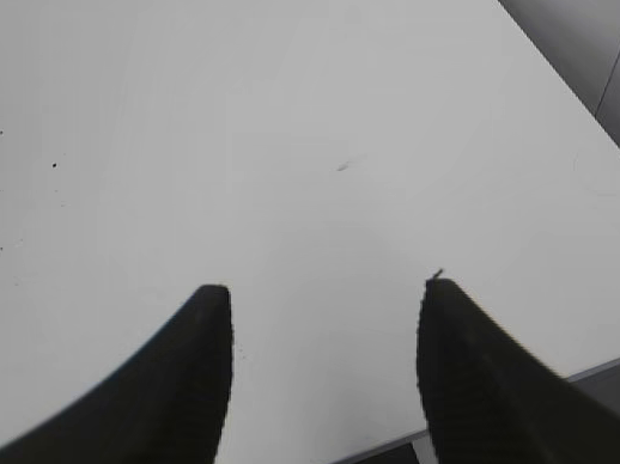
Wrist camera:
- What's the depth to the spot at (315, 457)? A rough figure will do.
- 0.32 meters
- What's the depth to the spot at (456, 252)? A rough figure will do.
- 0.37 meters
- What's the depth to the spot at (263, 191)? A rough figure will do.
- 0.42 meters
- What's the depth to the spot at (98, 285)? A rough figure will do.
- 0.39 meters
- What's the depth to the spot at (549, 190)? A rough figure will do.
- 0.39 meters
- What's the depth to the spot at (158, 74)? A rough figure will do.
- 0.50 meters
